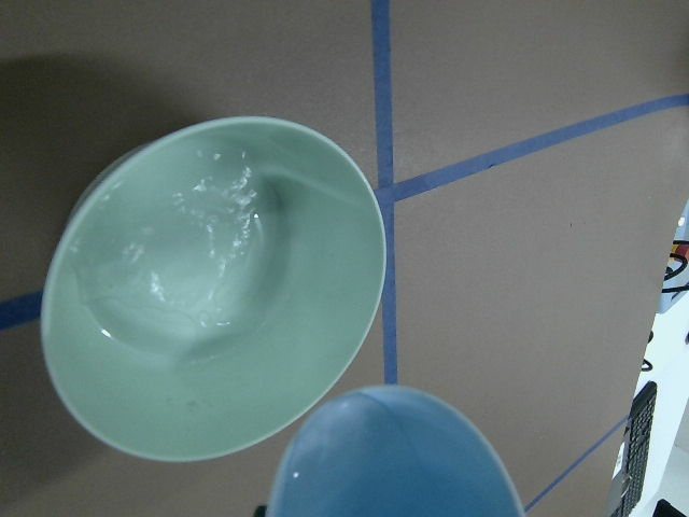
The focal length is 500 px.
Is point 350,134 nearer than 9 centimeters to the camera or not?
No.
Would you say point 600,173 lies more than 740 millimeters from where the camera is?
No.
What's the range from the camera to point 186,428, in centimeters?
Depth: 17.4 centimeters.
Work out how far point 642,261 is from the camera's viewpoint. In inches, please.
It's about 18.7 inches away.
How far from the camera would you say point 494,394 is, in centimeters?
I'd estimate 38.2 centimeters.
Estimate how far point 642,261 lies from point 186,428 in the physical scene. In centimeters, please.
Looks like 45.8 centimeters.
